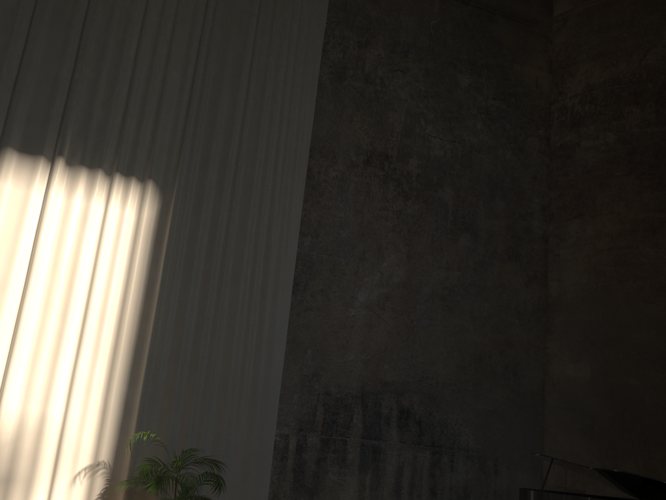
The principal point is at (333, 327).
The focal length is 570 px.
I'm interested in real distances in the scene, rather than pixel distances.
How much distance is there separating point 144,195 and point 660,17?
8.23m

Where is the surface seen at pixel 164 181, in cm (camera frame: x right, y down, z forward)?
(-210, -181, 710)

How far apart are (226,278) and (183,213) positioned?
961mm

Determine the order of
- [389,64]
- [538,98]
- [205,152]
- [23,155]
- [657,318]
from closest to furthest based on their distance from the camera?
[23,155], [205,152], [657,318], [389,64], [538,98]

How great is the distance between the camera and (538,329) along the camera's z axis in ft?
28.0

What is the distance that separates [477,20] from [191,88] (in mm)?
4932

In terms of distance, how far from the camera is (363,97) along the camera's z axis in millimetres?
8340

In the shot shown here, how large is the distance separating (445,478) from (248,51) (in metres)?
6.32

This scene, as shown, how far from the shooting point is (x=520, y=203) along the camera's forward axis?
885 centimetres

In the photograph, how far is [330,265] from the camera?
303 inches

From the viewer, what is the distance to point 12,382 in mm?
6116

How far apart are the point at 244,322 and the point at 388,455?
255cm

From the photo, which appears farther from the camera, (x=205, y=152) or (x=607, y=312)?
(x=607, y=312)

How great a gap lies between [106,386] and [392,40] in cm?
648

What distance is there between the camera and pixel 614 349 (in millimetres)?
7920

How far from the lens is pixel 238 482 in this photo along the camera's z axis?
6710 millimetres

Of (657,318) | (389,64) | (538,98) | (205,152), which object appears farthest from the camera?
(538,98)

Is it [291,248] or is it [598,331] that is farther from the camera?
[598,331]

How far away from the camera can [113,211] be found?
681cm

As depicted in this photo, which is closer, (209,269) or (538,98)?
(209,269)

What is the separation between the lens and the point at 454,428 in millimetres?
7825

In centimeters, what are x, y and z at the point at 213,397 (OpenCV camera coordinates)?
(-143, 83, 679)

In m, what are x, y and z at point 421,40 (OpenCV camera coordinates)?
(1.36, -4.43, 8.84)
